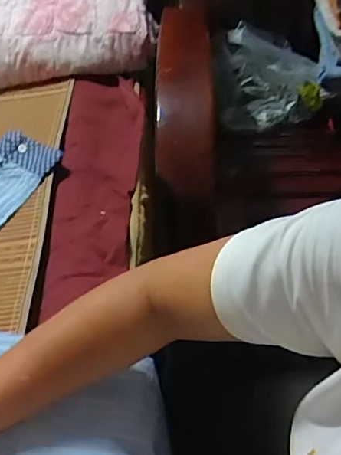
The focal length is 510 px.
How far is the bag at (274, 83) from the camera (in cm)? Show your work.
Endpoints: (242, 22), (242, 131)
Actual size ≈ 20.3 cm
Size in pixels = 131 − 22 = 109 px
Distance from the camera = focal length × actual size / size in pixels = 510 × 20.3 / 109 = 95.0 cm
